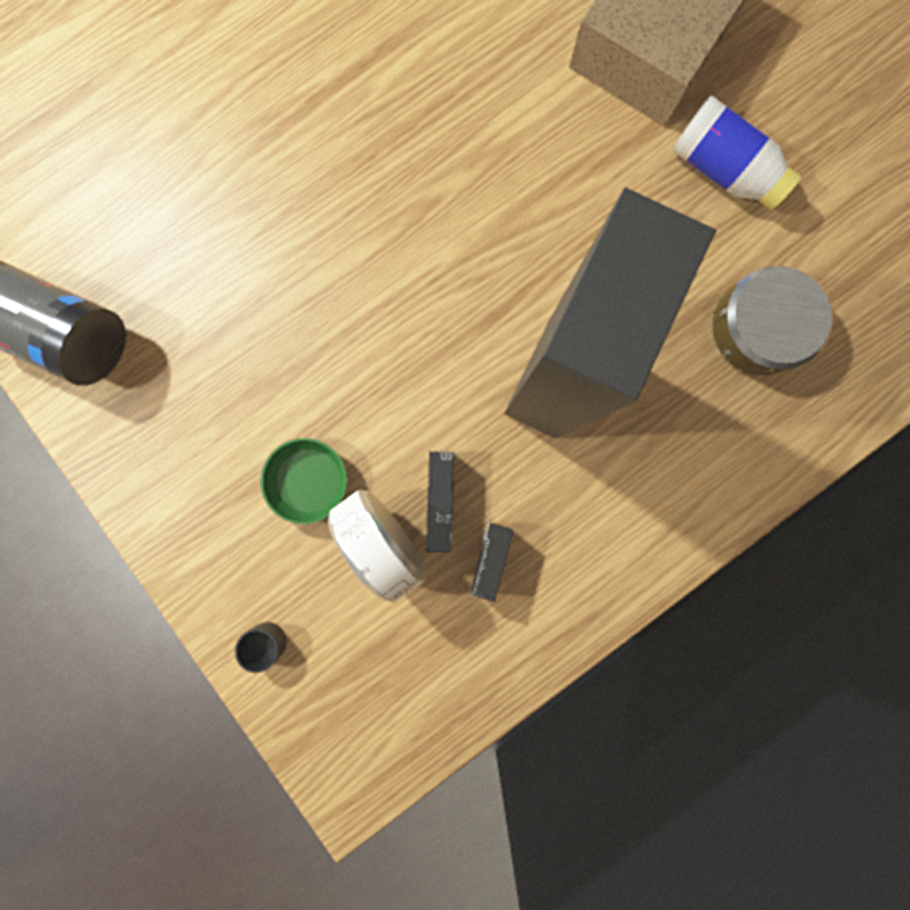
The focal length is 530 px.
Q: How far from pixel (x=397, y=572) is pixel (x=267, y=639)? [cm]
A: 15.2 centimeters
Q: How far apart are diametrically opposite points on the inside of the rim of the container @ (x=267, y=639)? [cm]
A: 3.1 centimeters
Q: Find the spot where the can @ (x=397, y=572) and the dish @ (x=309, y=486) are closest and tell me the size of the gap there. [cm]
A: 0.7 centimeters
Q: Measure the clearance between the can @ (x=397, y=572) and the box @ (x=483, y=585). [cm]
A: 3.9 centimeters
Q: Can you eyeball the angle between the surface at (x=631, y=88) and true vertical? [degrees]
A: 0 deg
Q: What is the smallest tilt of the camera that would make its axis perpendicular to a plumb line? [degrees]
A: 87 deg
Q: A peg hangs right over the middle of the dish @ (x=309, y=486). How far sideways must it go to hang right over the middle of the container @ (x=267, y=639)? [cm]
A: 13.9 centimeters
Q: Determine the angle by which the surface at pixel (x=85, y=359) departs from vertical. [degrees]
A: 0 deg
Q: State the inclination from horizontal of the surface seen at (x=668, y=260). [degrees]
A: 0 deg
